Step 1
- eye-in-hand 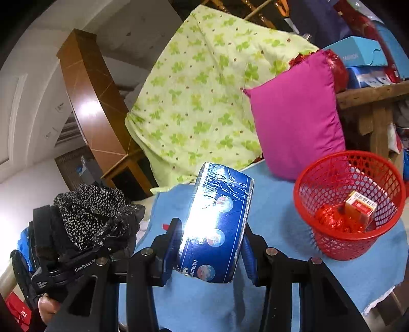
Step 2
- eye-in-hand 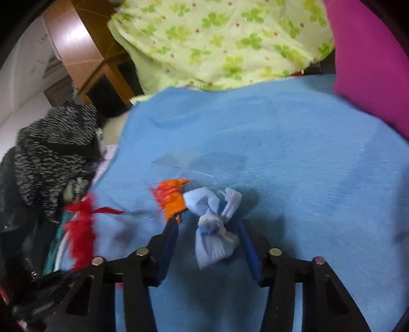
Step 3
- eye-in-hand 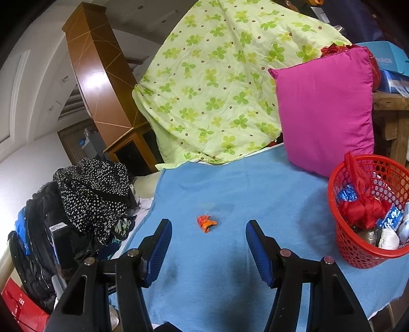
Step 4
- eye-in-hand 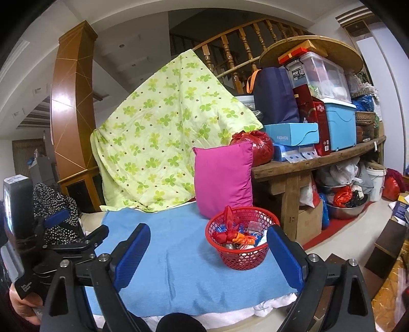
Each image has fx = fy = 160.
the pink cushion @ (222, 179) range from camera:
65.5 centimeters
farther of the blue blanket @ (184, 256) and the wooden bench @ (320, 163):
the wooden bench
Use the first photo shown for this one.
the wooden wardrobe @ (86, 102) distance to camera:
97.0 centimeters
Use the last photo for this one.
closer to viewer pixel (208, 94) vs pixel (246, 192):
pixel (246, 192)
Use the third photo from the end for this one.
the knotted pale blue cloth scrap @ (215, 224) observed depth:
12.7 centimeters
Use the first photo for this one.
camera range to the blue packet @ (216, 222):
10.1 centimeters
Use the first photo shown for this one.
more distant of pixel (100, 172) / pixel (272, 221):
pixel (100, 172)
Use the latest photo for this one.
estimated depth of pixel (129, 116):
123.1 centimeters
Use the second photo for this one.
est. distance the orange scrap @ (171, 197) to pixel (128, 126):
47.1 centimeters
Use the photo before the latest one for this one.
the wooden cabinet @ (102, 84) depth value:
86.9 centimeters
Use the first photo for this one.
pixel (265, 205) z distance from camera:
48.1 centimeters
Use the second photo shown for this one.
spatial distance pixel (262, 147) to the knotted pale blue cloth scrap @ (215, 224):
13.7 centimeters
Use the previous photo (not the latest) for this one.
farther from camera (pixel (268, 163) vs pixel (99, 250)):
pixel (268, 163)
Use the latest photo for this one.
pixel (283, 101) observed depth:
70.7 centimeters
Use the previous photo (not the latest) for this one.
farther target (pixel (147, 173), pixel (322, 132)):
pixel (147, 173)
